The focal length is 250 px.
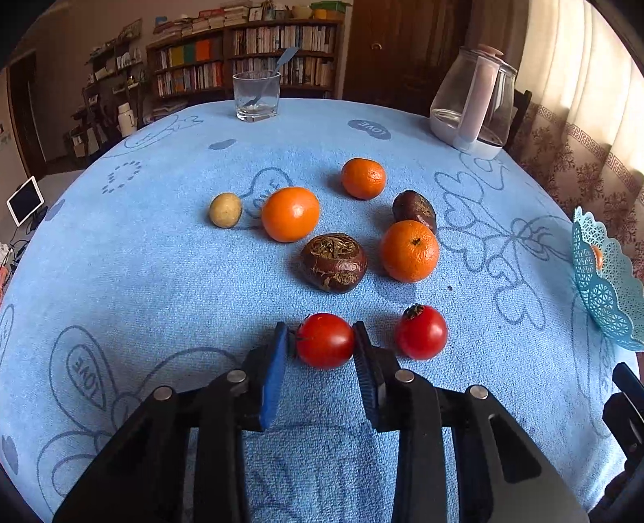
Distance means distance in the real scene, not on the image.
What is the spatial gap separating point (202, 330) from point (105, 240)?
0.432 ft

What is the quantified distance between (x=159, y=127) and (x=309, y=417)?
0.452 meters

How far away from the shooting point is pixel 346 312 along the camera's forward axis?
0.141 meters

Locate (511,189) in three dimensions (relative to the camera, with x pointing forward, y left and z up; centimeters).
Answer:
(27.4, -27.4, 10.4)

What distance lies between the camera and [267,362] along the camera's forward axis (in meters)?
0.087

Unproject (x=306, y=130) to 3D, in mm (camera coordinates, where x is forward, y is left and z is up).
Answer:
(304, 20, 176)

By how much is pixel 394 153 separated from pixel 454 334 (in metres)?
0.230

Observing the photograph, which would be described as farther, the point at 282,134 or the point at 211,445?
the point at 282,134

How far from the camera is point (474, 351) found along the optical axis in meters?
0.127

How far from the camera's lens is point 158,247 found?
6.13 inches

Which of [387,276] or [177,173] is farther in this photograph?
[177,173]

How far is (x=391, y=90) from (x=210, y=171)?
1894 mm

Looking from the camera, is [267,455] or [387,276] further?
[387,276]

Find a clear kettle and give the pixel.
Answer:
[471, 106]

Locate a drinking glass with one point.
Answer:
[256,96]

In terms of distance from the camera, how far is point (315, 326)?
109mm

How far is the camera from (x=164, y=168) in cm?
22.0

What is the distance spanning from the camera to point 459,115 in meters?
0.362

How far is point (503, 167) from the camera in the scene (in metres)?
0.329
